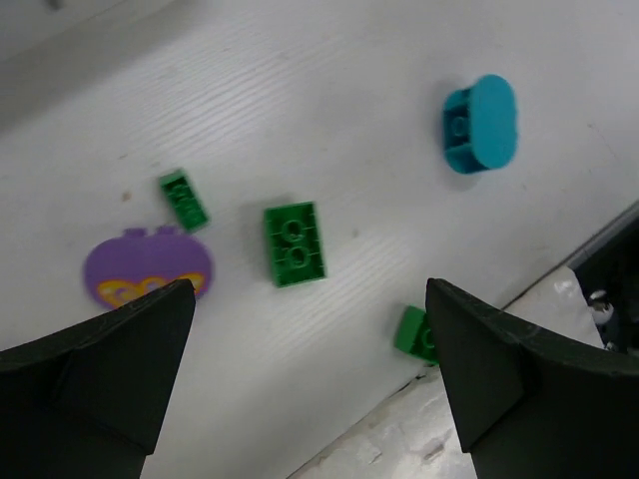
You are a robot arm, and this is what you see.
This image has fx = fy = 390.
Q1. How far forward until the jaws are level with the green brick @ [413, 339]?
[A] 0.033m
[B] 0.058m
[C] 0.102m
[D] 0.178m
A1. [A] 0.033m

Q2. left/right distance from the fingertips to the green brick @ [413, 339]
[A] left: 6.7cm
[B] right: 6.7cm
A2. [B] right: 6.7cm

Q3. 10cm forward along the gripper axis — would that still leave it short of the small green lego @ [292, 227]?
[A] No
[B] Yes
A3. [A] No

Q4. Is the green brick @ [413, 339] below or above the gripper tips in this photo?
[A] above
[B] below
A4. [B] below

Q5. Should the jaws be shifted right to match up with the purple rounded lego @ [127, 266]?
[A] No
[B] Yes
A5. [A] No

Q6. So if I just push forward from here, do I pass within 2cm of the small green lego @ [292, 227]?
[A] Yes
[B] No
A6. [B] No

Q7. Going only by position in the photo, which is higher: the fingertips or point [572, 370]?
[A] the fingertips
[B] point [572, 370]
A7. [A] the fingertips

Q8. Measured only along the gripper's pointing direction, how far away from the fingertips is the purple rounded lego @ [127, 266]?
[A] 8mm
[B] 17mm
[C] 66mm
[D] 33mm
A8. [D] 33mm

